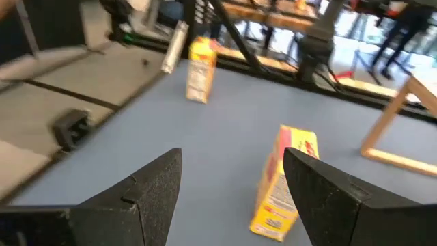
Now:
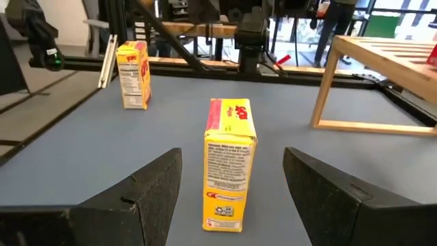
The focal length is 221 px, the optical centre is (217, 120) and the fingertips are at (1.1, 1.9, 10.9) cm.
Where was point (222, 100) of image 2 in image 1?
[292, 131]
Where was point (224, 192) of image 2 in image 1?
[280, 210]
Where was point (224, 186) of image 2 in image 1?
[281, 206]
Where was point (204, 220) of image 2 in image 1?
[253, 224]
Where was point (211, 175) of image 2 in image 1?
[272, 195]
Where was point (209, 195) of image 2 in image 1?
[265, 208]
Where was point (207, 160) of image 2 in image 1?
[273, 184]
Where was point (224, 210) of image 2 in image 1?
[273, 222]
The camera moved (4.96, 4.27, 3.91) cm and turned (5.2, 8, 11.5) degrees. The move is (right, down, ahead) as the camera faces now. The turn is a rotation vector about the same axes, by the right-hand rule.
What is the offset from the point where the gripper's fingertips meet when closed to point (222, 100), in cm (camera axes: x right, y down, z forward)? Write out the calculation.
Same point in image 1: (292, 131)
Lens distortion: small
Without the rotation = (292, 131) rotated by (-5.2, -8, -11.5) degrees = (262, 139)
Parallax in x = 262 − 222 = 40 px
Pixels from centre = 262 − 217 = 45 px
Depth = (focal length × move right − pixels from centre × move ahead) / parallax = (221 × 4.96 − 45 × 3.91) / 40 = (1096.16 − 175.95) / 40 = 920.21 / 40 = 23.0 cm
Right of the camera = (x − centre x) × depth / focal length = (222 − 217) × 23.0 / 221 = 0.5 cm
Down from the camera = (y − centre y) × depth / focal length = (100 − 120) × 23.0 / 221 = -2.1 cm
From the fingertips = (right, down, depth) − fingertips = (0.5, -2.1, 23.0) − (1.1, 1.9, 10.9) = (-0.6, -4.0, 12.1) cm
Between the fingers? no
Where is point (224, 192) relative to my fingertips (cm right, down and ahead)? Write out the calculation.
Same point in image 1: (280, 210)
Lens distortion: small
Without the rotation = (280, 210) rotated by (-5.2, -8, -11.5) degrees = (268, 219)
Parallax in x = 268 − 224 = 44 px
Pixels from centre = 268 − 217 = 51 px
Depth = (focal length × move right − pixels from centre × move ahead) / parallax = (221 × 4.96 − 51 × 3.91) / 44 = (1096.16 − 199.41) / 44 = 896.75 / 44 = 20.4 cm
Right of the camera = (x − centre x) × depth / focal length = (224 − 217) × 20.4 / 221 = 0.6 cm
Down from the camera = (y − centre y) × depth / focal length = (192 − 120) × 20.4 / 221 = 6.6 cm
From the fingertips = (right, down, depth) − fingertips = (0.6, 6.6, 20.4) − (1.1, 1.9, 10.9) = (-0.5, 4.7, 9.5) cm
Between the fingers? no
